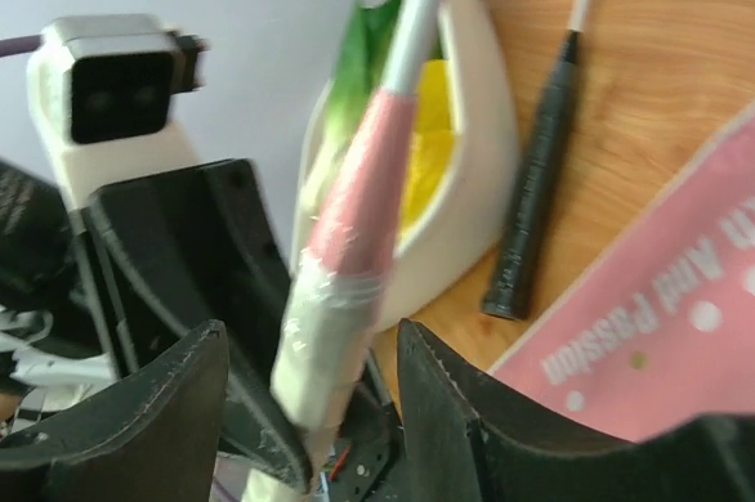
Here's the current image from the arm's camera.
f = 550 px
Pushing it away from the image centre, which direction does the black handle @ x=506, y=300 go: right or left?
Right
Should the gripper head left in the camera's view if it wants to get sideways closer to the black handle?
No
Which vertical rule-of-thirds line is the pink bag @ x=707, y=322 farther from: right or left?
Left
